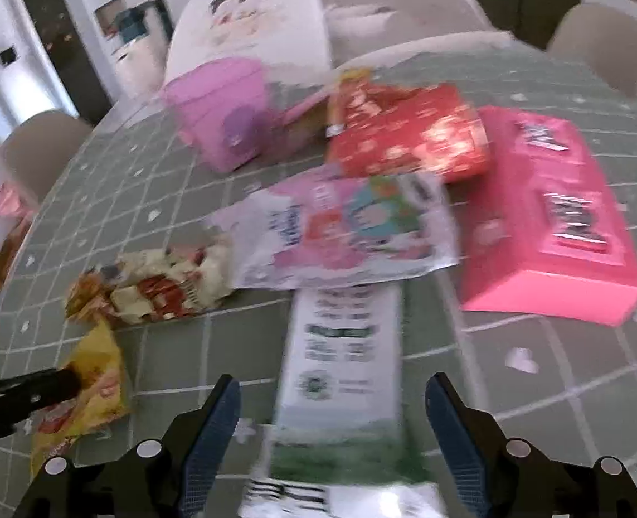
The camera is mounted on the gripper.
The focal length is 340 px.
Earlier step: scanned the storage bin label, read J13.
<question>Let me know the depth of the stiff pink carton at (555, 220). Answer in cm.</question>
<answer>15.0</answer>
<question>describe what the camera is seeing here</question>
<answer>A gripper is over a table with a grey grid-patterned cover, holding several snack-like packets, a pink cup-like container, a pink box and a white and green packet.</answer>
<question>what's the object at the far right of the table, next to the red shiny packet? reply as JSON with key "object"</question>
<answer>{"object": "pink box"}</answer>
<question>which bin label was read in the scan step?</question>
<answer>The bin label read was J13.</answer>
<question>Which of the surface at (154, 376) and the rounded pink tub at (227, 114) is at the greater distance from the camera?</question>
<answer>rounded pink tub at (227, 114)</answer>
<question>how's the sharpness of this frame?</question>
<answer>soft, a bit blurry</answer>
